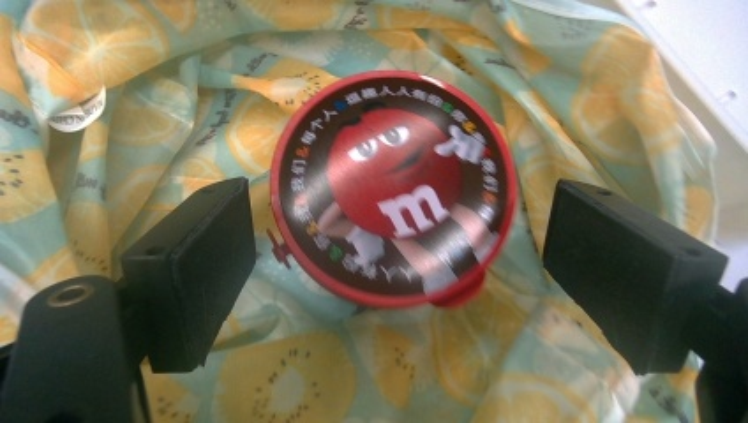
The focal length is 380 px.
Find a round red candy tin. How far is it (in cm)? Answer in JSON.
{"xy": [394, 187], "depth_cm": 8.5}
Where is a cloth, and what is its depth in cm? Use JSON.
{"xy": [196, 73], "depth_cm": 16.2}
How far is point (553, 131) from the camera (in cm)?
15.0
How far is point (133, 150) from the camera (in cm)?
14.5
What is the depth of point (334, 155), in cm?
8.7
